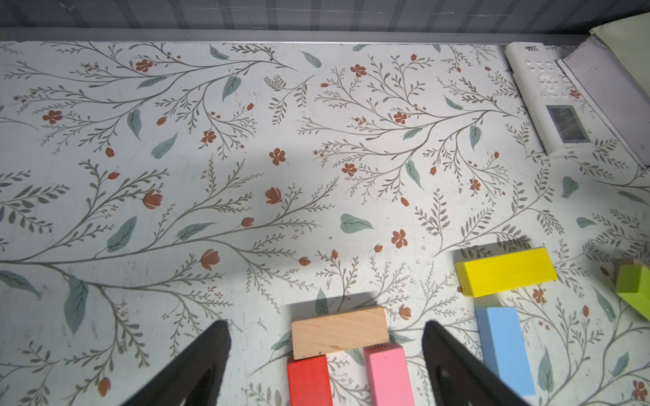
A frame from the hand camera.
Is it the yellow rectangular wooden block seen at [491, 275] or the white remote that's farther from the camera?
The white remote

Give me a length estimate for the yellow rectangular wooden block seen at [491, 275].
92 millimetres

